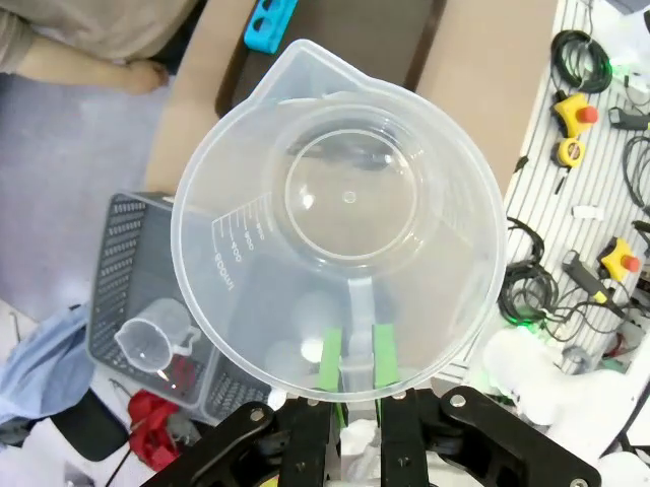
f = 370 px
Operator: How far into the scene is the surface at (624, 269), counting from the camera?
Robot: 0.681 meters
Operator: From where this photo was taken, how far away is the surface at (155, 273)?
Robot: 0.613 meters
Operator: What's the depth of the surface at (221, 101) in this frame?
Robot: 0.531 meters
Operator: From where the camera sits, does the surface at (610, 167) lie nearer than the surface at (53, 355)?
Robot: yes
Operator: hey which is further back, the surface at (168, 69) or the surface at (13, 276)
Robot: the surface at (13, 276)
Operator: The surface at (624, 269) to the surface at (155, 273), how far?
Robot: 1.023 meters
